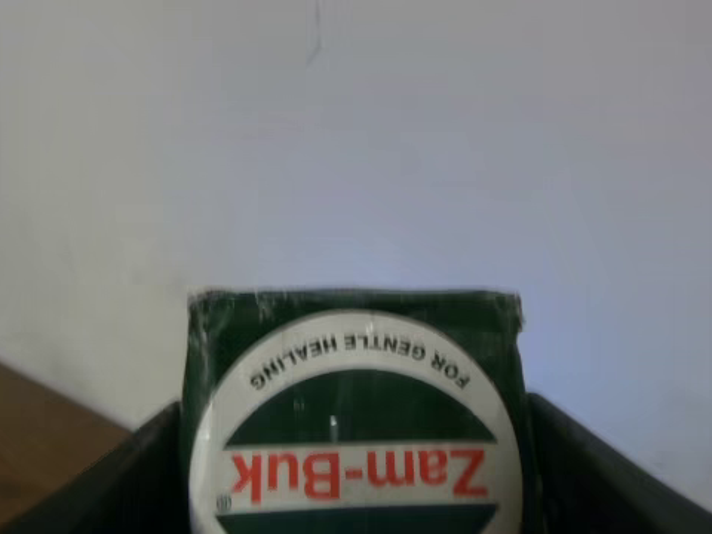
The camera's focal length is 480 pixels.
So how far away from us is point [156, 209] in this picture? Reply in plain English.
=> Close to 27.6 cm.
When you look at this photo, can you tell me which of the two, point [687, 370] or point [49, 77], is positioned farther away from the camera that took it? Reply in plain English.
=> It's point [49, 77].
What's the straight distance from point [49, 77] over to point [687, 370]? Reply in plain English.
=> That's roughly 34.9 cm.
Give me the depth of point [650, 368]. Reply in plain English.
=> 20.1 cm or so.
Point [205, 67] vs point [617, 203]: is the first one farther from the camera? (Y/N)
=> Y
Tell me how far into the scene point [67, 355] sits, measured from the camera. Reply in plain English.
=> I'd say 38.0 cm.
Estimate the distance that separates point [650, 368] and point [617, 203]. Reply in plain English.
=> It comes to 7.3 cm.
